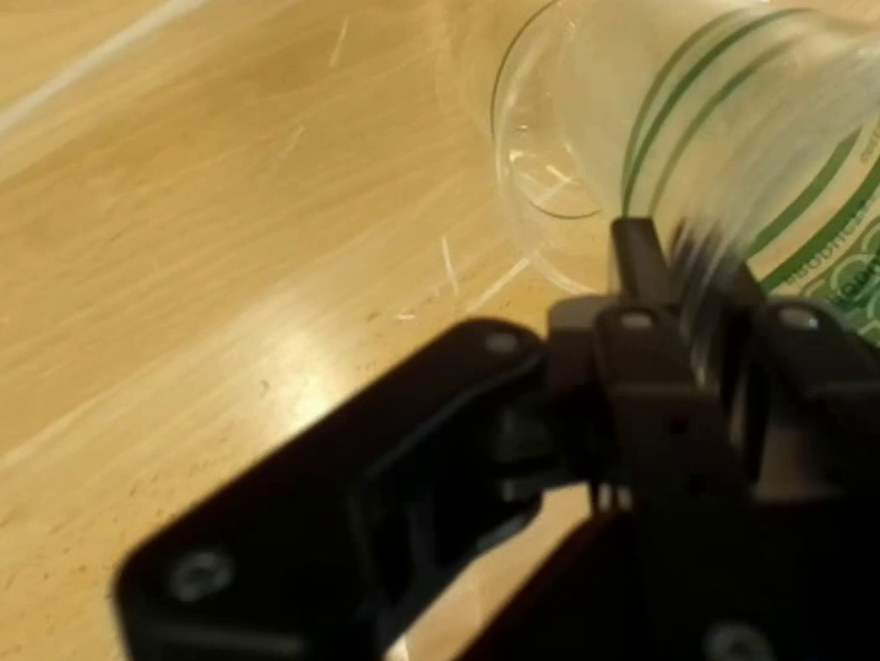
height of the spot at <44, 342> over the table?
It's 0 cm up.
